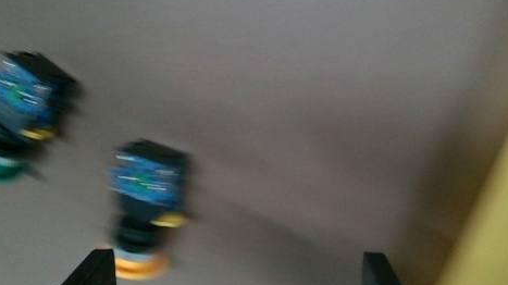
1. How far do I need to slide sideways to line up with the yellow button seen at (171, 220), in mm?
That's 45 mm left.
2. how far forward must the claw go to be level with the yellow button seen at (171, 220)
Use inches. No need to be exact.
3 in or so.
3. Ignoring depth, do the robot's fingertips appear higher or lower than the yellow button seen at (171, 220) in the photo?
In the photo, the robot's fingertips appear lower than the yellow button seen at (171, 220).
